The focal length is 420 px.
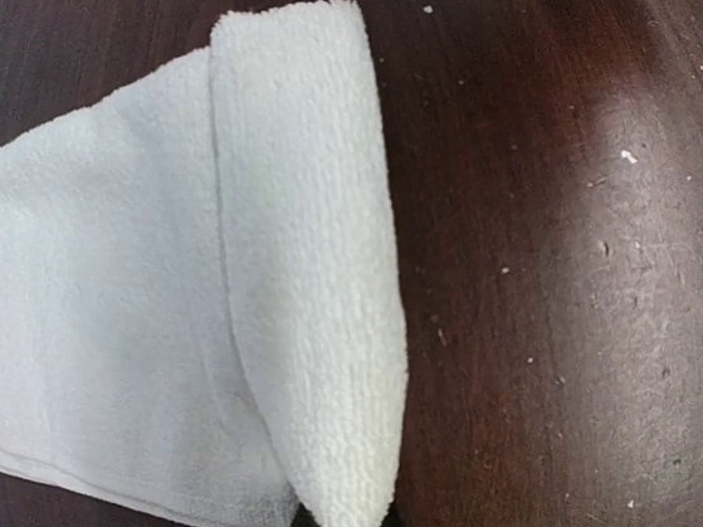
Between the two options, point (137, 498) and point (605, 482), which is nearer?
point (605, 482)

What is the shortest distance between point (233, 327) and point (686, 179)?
12.4cm

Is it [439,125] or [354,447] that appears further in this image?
[439,125]

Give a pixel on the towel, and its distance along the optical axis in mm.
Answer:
[69,320], 107 mm

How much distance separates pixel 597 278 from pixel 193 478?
0.377 ft

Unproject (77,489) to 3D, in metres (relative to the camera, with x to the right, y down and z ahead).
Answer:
(-0.096, 0.078, 0.112)

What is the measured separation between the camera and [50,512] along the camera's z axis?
11.9cm

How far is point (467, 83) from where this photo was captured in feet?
0.351

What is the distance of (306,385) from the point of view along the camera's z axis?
0.072 m

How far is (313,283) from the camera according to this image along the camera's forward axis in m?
0.075

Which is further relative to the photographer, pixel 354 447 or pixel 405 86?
pixel 405 86

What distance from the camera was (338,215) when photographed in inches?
2.99

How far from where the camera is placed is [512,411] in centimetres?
9.2

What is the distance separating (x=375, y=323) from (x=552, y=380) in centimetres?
5.0

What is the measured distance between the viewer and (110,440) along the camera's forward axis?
0.337ft

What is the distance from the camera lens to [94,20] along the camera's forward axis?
15.1cm

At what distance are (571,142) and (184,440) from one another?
0.127 m

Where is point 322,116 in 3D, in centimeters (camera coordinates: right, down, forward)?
(-0.5, -2.8, 7.7)
